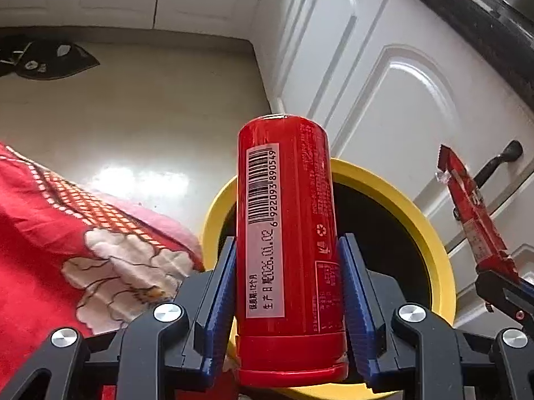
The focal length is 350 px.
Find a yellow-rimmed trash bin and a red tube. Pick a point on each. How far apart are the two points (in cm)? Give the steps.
Yellow-rimmed trash bin: at (400, 246), depth ≈ 40.3 cm
Red tube: at (290, 340), depth ≈ 8.9 cm
Offset across the image ≈ 14.7 cm
Depth offset = 40.3 - 8.9 = 31.4 cm
Total distance = √(offset across the image² + depth offset²) = √(14.7² + 31.4²) = 34.7 cm
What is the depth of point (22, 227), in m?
0.178
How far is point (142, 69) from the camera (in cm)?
126.0
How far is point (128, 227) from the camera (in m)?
0.219
